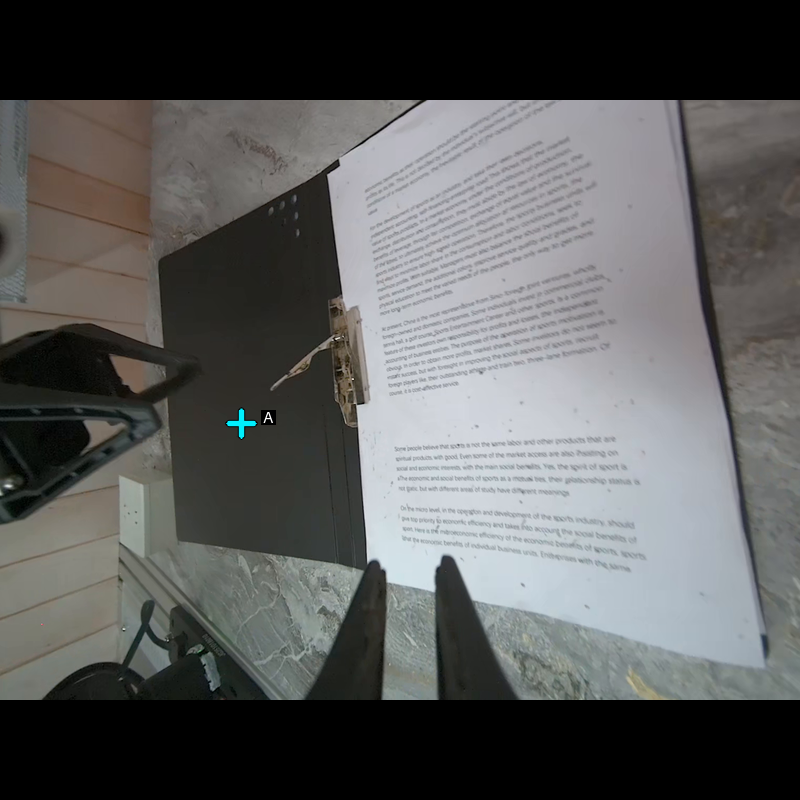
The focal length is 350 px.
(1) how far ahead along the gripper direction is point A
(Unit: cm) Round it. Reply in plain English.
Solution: The axial distance from the jaws to point A is 25 centimeters.
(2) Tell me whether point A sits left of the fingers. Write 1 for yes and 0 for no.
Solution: 1
